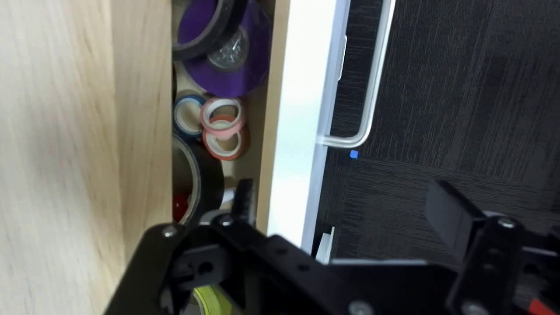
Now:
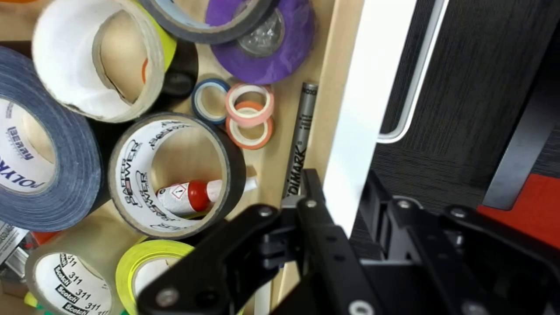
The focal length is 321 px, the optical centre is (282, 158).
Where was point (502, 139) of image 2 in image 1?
out of view
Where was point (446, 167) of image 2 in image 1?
[523, 193]
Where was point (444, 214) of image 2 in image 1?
on the gripper
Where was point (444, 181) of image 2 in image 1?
[522, 208]
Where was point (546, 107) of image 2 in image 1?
out of view
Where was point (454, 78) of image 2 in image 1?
[529, 101]
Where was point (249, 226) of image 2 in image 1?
on the gripper
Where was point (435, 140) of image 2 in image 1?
[510, 165]
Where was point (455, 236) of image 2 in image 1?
on the gripper
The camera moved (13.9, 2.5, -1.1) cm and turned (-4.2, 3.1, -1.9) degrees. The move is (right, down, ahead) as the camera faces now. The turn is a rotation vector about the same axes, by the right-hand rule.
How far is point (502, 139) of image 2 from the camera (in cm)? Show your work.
Match in image 1: out of view, so can't triangulate
Depth by eye ≈ 89.7 cm
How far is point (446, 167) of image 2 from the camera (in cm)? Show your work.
Match in image 1: (523, 193)
Lens distortion: small
Without the rotation = (523, 193) rotated by (4.2, -3.1, 1.9) degrees = (495, 176)
Disparity in x = 495 − 446 = 49 px
Pixels from centre = 495 − 282 = 213 px
Depth = (focal length × move right − pixels from centre × move ahead) ÷ disparity = (321 × 13.9 − 213 × (-1.1)) ÷ 49 = (4461.9 − (-234.3)) ÷ 49 = 4696.2 ÷ 49 = 95.8 cm
